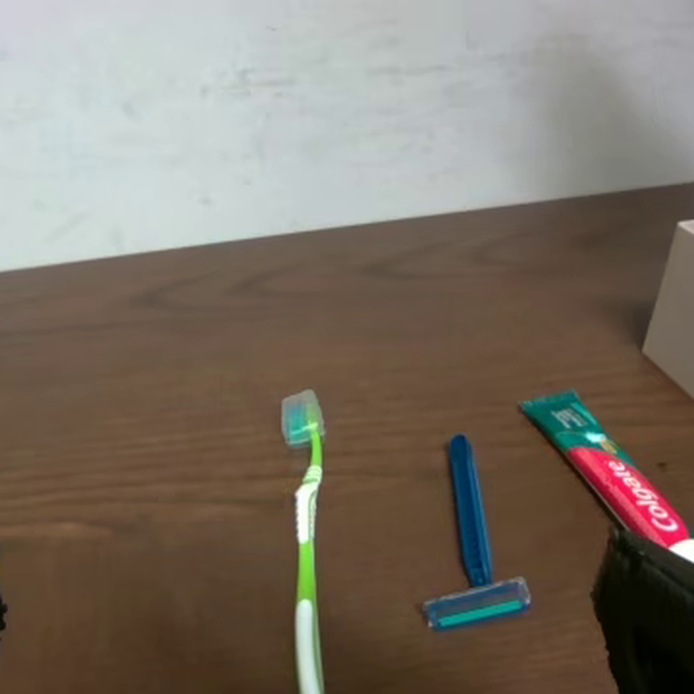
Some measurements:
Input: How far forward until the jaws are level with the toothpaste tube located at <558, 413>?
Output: 22.8cm.
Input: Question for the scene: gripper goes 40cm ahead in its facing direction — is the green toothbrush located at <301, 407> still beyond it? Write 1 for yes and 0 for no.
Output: 0
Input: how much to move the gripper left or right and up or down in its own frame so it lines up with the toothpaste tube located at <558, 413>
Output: 15.3cm to the right and 11.5cm down.
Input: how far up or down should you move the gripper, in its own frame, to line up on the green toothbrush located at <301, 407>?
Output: 12.4cm down.
